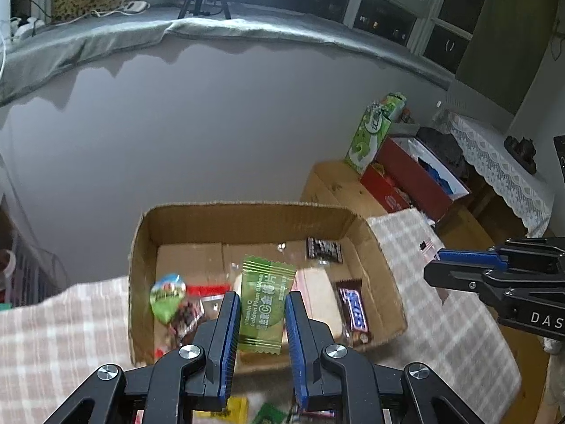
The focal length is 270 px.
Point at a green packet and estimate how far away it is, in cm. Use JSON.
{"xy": [266, 282], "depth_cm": 12.4}
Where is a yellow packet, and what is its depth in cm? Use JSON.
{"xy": [234, 414], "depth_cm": 20.9}
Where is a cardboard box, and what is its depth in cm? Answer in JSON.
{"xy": [399, 155], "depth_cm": 76.0}
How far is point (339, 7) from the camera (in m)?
1.146
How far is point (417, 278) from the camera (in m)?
0.359
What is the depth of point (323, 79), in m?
0.659
